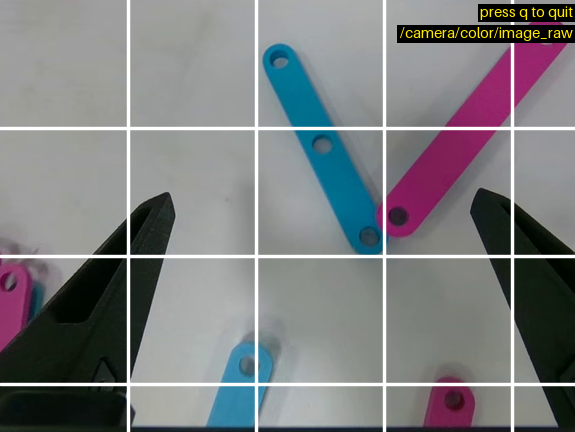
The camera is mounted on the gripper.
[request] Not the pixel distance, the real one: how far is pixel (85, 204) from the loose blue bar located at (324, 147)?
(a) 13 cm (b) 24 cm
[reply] (a) 13 cm
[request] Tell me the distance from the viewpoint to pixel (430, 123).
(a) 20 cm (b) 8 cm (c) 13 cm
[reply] (a) 20 cm
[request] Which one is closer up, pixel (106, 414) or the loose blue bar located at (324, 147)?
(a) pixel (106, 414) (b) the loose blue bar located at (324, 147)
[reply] (a) pixel (106, 414)
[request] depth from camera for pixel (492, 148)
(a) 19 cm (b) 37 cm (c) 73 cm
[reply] (a) 19 cm
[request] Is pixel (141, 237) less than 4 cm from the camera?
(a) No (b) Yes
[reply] (a) No
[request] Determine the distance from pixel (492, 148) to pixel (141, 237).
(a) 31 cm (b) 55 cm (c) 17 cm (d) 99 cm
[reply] (c) 17 cm
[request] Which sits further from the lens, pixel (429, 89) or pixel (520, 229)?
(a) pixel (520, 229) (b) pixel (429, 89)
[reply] (b) pixel (429, 89)
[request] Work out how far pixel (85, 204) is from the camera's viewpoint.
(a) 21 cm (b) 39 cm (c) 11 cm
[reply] (a) 21 cm
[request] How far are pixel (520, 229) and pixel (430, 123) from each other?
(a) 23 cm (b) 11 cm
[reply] (b) 11 cm
